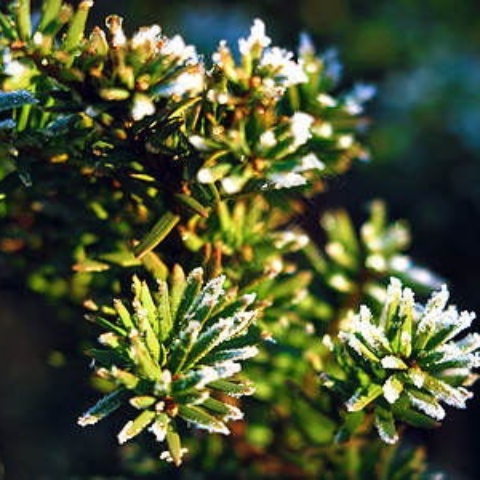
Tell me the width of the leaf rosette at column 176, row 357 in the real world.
roughly 42mm
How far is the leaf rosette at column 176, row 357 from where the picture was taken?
roughly 202mm
